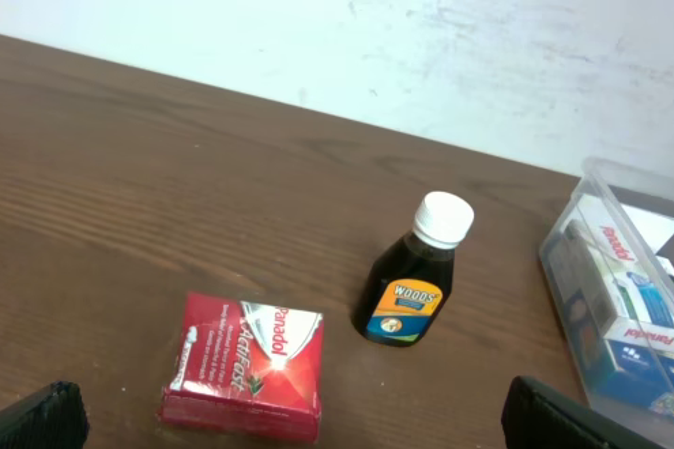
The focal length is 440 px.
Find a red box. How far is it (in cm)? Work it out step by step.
Pixel: (245, 383)
Opposite edges: (179, 357), (317, 379)
Span in pixels = √((317 - 179)² + (379 - 357)²) = 140 px
Actual span ≈ 7.6 cm
Depth = focal length · actual span / span in pixels = 440 · 7.6 / 140 = 23.9 cm
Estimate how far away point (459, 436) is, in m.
0.268
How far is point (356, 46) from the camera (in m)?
0.540
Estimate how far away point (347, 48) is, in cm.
54.2
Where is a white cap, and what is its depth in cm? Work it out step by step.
Pixel: (445, 212)
Opposite edges: (418, 208), (466, 232)
Span in pixels = √((466 - 418)² + (232 - 208)²) = 54 px
Actual span ≈ 2.9 cm
Depth = focal length · actual span / span in pixels = 440 · 2.9 / 54 = 23.6 cm
